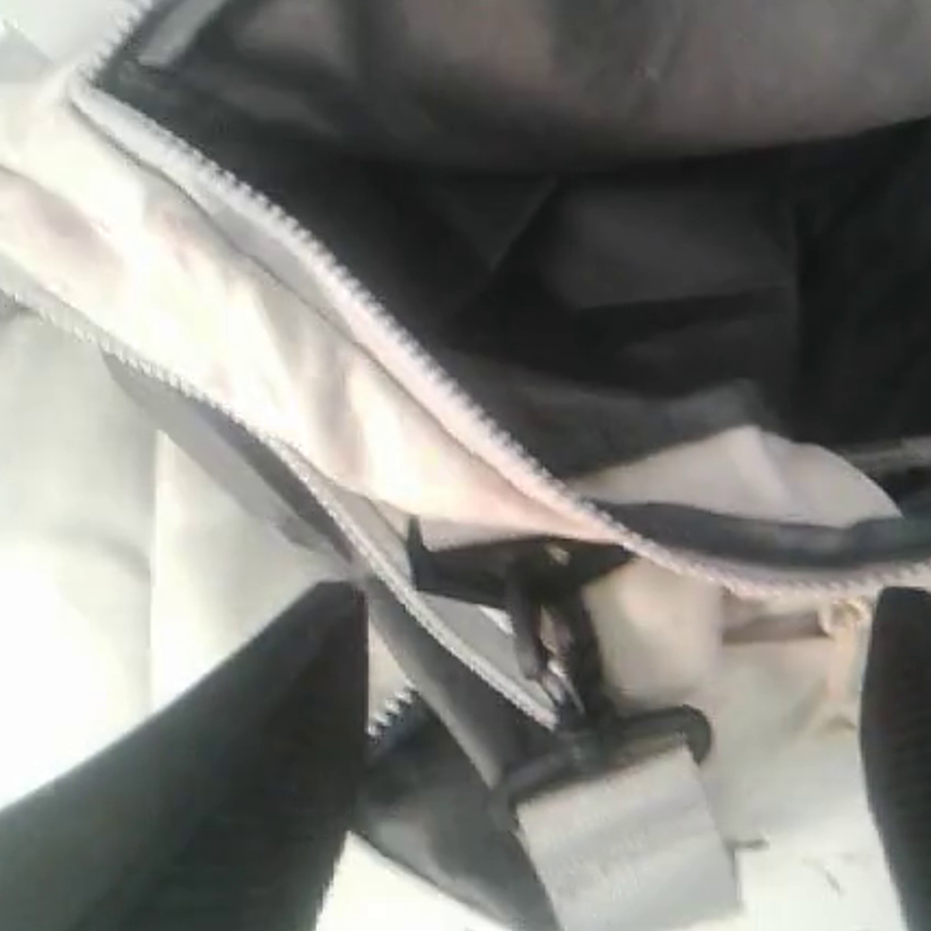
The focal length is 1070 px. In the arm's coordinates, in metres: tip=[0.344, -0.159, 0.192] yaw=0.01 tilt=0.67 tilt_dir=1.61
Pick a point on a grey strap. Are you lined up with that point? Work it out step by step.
Grey strap: at (624, 847)
Spot straight below the gripper: (632, 677)
Error right in the picture ≈ -0.002 m
Error up in the picture ≈ -0.035 m
Picture right, in the arm's axes = (cos(yaw), sin(yaw)) = (cos(0.01), sin(0.01)) = (1.000, 0.010)
Picture up, in the arm's axes = (-sin(yaw), cos(yaw)) = (-0.010, 1.000)
Move = error right × picture right + error up × picture up = -0.002 × (1.000, 0.010) + (-0.035) × (-0.010, 1.000) = (-0.002, -0.035) m
Goal = tip + move = (0.344, -0.159) + (-0.002, -0.035) = (0.342, -0.194) m
Distance to move = √((-0.002)² + (-0.035)²) = 0.035 m
Lined up (within 0.02 m)? 0.035 ≥ 0.02, so no
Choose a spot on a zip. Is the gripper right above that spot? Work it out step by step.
Zip: at (406, 358)
Spot straight below the gripper: (632, 677)
Error right in the picture ≈ -0.039 m
Error up in the picture ≈ 0.052 m
Picture right, in the arm's axes = (cos(yaw), sin(yaw)) = (cos(0.01), sin(0.01)) = (1.000, 0.010)
Picture up, in the arm's axes = (-sin(yaw), cos(yaw)) = (-0.010, 1.000)
Move = error right × picture right + error up × picture up = -0.039 × (1.000, 0.010) + 0.052 × (-0.010, 1.000) = (-0.040, 0.052) m
Goal = tip + move = (0.344, -0.159) + (-0.040, 0.052) = (0.304, -0.107) m
Distance to move = √((-0.040)² + 0.052²) = 0.066 m
Lined up (within 0.02 m)? 0.066 ≥ 0.02, so no
